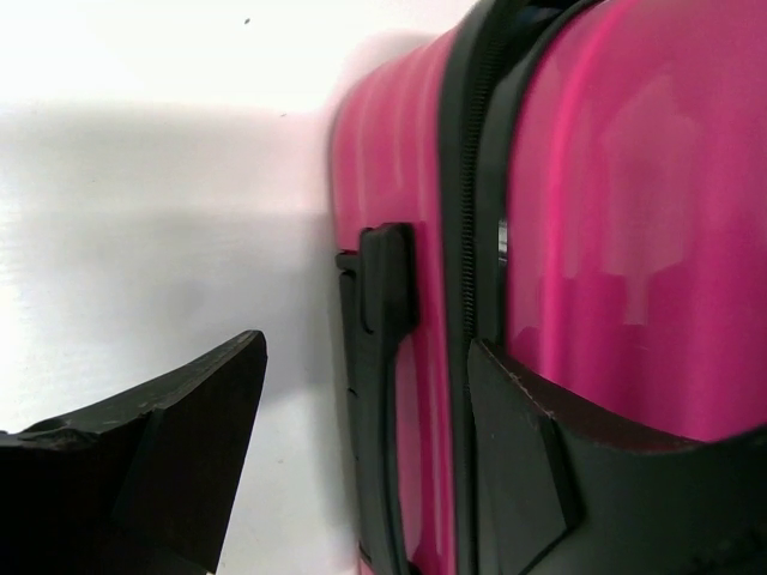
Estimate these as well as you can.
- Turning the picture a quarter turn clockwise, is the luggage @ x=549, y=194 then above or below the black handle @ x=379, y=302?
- below
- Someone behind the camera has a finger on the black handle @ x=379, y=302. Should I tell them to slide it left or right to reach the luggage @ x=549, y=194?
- right
